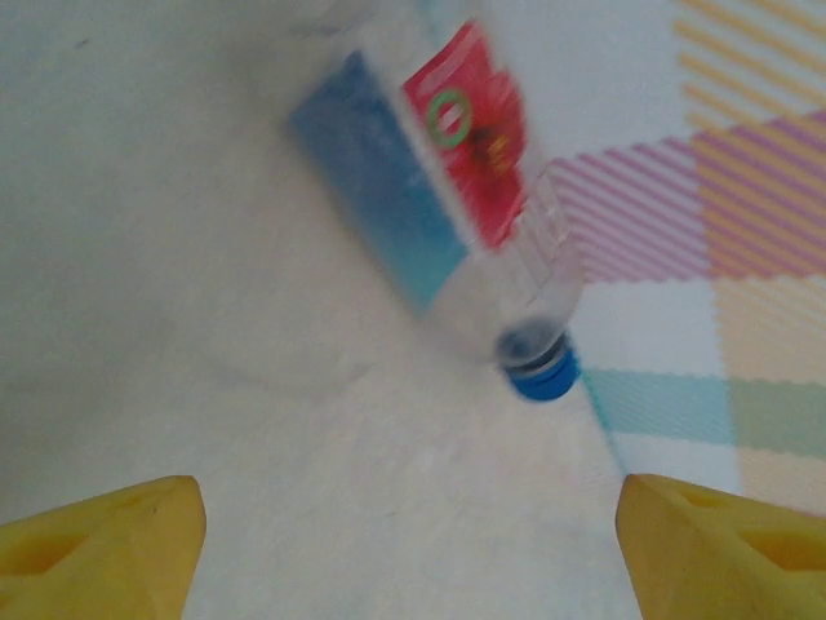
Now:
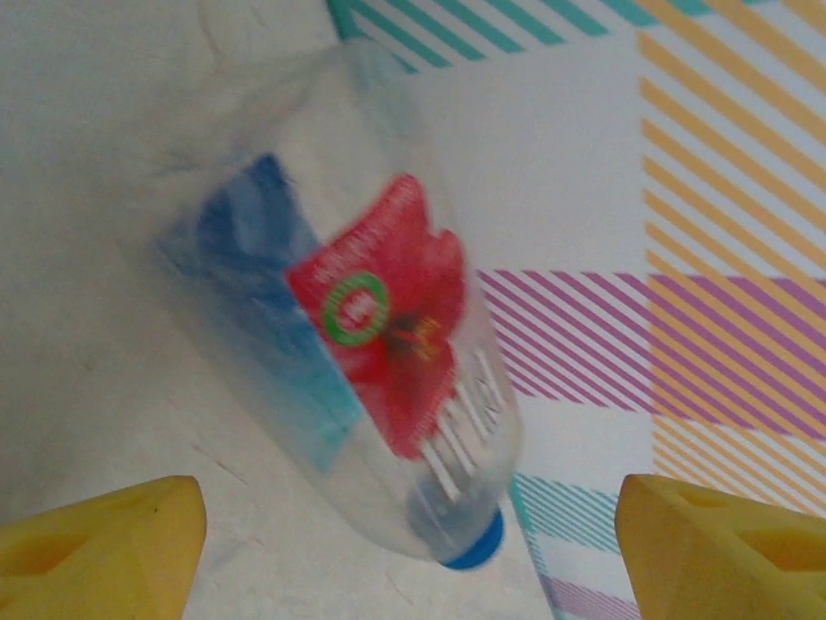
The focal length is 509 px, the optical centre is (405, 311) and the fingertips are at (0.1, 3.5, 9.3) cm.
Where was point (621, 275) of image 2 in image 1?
[667, 141]
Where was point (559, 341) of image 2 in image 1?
[618, 221]
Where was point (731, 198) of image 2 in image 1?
[759, 38]
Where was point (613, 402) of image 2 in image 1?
[674, 274]
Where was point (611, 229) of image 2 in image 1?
[653, 97]
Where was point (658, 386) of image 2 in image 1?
[713, 249]
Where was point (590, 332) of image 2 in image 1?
[645, 206]
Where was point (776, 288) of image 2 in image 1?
[813, 123]
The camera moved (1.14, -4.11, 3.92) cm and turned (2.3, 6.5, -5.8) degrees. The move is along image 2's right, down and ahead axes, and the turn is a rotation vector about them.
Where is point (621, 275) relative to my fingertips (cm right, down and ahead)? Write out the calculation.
Match in image 1: (667, 141)
Lens distortion: small
With the camera's turn undone = (667, 141) rotated by (-2.3, -6.5, 5.8) degrees = (609, 194)
Parallax in y = 194 - 275 = -81 px
Pixels from centre = 194 - 311 = -117 px
Depth = (focal length × move down - pixels from centre × move ahead) / parallax = (509 × (-4.11) - (-117) × 3.92) / (-81) = (-2091.99 - (-458.64)) / (-81) = -1633.35 / (-81) = 20.2 cm
Right of the camera = (x - centre x) × depth / focal length = (621 - 405) × 20.2 / 509 = 8.6 cm
Down from the camera = (y - centre y) × depth / focal length = (275 - 311) × 20.2 / 509 = -1.4 cm
Offset = (right, down, depth) - fingertips = (8.6, -1.4, 20.2) - (0.1, 3.5, 9.3) = (8.5, -4.9, 10.9) cm
Between the fingers? no
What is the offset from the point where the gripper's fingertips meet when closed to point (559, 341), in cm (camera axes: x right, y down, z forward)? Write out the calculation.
Match in image 1: (618, 221)
Lens distortion: small
With the camera's turn undone = (618, 221) rotated by (-2.3, -6.5, 5.8) degrees = (559, 263)
Parallax in y = 263 - 341 = -78 px
Pixels from centre = 263 - 311 = -48 px
Depth = (focal length × move down - pixels from centre × move ahead) / parallax = (509 × (-4.11) - (-48) × 3.92) / (-78) = (-2091.99 - (-188.16)) / (-78) = -1903.83 / (-78) = 24.4 cm
Right of the camera = (x - centre x) × depth / focal length = (559 - 405) × 24.4 / 509 = 7.4 cm
Down from the camera = (y - centre y) × depth / focal length = (341 - 311) × 24.4 / 509 = 1.4 cm
Offset = (right, down, depth) - fingertips = (7.4, 1.4, 24.4) - (0.1, 3.5, 9.3) = (7.3, -2.1, 15.1) cm
Between the fingers? no
